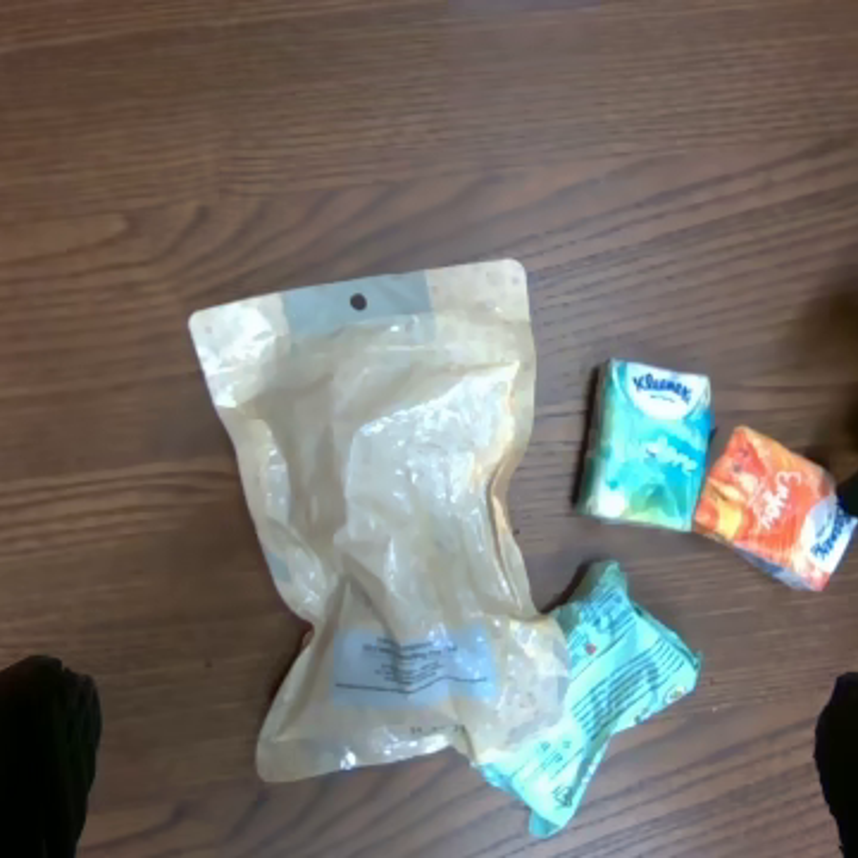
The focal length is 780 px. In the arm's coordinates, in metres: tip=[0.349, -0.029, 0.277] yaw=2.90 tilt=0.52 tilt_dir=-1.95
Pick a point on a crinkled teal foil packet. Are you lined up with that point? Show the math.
Crinkled teal foil packet: pixel (635, 668)
Going straight down, the gripper lands at: (403, 544)
Error right in the picture ≈ 0.106 m
Error up in the picture ≈ -0.056 m
Picture right, in the arm's axes = (cos(yaw), sin(yaw)) = (cos(2.90), sin(2.90)) = (-0.971, 0.239)
Picture up, in the arm's axes = (-sin(yaw), cos(yaw)) = (-0.239, -0.971)
Move = error right × picture right + error up × picture up = 0.106 × (-0.971, 0.239) + (-0.056) × (-0.239, -0.971) = (-0.090, 0.080) m
Target = tip + move = (0.349, -0.029) + (-0.090, 0.080) = (0.259, 0.051) m
Length of the move = √((-0.090)² + 0.080²) = 0.120 m
Lined up (within 0.02 m)? 0.120 ≥ 0.02, so no
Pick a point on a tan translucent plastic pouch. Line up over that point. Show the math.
Tan translucent plastic pouch: pixel (365, 370)
Going straight down, the gripper lands at: (403, 544)
Error right in the picture ≈ -0.017 m
Error up in the picture ≈ 0.075 m
Picture right, in the arm's axes = (cos(yaw), sin(yaw)) = (cos(2.90), sin(2.90)) = (-0.971, 0.239)
Picture up, in the arm's axes = (-sin(yaw), cos(yaw)) = (-0.239, -0.971)
Move = error right × picture right + error up × picture up = -0.017 × (-0.971, 0.239) + 0.075 × (-0.239, -0.971) = (-0.001, -0.077) m
Target = tip + move = (0.349, -0.029) + (-0.001, -0.077) = (0.348, -0.106) m
Length of the move = √((-0.001)² + (-0.077)²) = 0.077 m
Already lined up (within 0.02 m)? 0.077 ≥ 0.02, so no
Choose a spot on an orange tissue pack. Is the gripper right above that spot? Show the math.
Orange tissue pack: pixel (768, 508)
Going straight down, the gripper lands at: (403, 544)
Error right in the picture ≈ 0.173 m
Error up in the picture ≈ 0.016 m
Picture right, in the arm's axes = (cos(yaw), sin(yaw)) = (cos(2.90), sin(2.90)) = (-0.971, 0.239)
Picture up, in the arm's axes = (-sin(yaw), cos(yaw)) = (-0.239, -0.971)
Move = error right × picture right + error up × picture up = 0.173 × (-0.971, 0.239) + 0.016 × (-0.239, -0.971) = (-0.172, 0.026) m
Target = tip + move = (0.349, -0.029) + (-0.172, 0.026) = (0.177, -0.003) m
Length of the move = √((-0.172)² + 0.026²) = 0.174 m
Lined up (within 0.02 m)? 0.174 ≥ 0.02, so no
